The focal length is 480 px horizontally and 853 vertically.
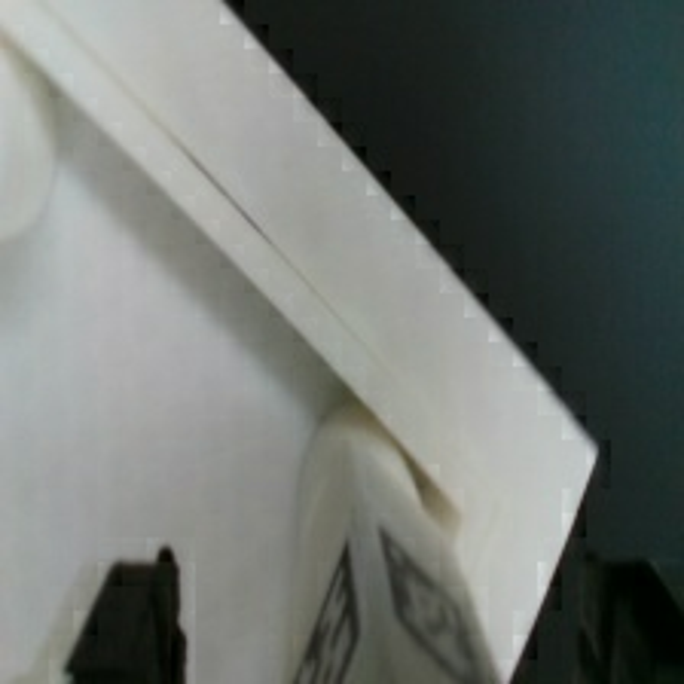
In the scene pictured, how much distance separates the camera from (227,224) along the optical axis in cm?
11.0

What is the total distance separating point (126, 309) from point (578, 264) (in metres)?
0.135

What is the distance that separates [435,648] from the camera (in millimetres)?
76

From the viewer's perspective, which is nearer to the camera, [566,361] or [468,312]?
[468,312]

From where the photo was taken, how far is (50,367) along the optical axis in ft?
0.438

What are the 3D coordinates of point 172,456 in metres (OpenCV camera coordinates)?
(-0.051, 0.020, 0.140)

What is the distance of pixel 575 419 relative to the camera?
15.6 cm

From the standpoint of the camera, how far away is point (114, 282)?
0.133 metres

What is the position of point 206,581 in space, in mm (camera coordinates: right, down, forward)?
(-42, 41, 145)

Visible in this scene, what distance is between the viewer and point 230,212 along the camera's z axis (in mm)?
110

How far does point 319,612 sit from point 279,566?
0.186 ft

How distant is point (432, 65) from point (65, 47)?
0.093 meters

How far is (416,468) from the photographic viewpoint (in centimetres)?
12.8

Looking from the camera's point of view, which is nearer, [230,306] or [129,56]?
[129,56]

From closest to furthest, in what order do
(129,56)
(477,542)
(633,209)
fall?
(129,56)
(477,542)
(633,209)

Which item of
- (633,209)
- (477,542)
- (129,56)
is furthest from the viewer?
(633,209)

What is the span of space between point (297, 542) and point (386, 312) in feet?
0.177

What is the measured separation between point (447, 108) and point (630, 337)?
0.074 metres

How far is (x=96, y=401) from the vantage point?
0.446 ft

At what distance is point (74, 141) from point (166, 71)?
4.0 centimetres

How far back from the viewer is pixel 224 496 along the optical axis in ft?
0.468

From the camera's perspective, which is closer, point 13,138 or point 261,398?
point 13,138

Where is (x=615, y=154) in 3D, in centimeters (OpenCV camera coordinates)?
(8.2, -3.2, 14.9)
